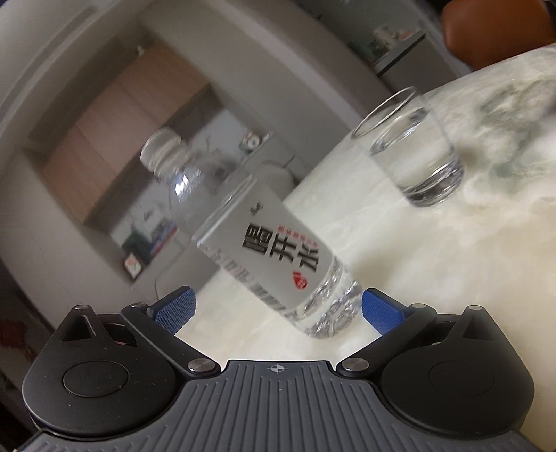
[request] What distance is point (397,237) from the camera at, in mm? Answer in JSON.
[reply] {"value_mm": 198}
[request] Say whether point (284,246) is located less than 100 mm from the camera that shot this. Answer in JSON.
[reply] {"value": false}
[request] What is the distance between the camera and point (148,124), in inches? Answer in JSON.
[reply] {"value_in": 54.1}
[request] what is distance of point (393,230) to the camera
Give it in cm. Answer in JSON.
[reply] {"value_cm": 21.1}
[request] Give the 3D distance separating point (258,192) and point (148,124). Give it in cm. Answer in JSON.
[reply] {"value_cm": 158.5}
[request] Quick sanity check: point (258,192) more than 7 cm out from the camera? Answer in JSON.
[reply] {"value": true}
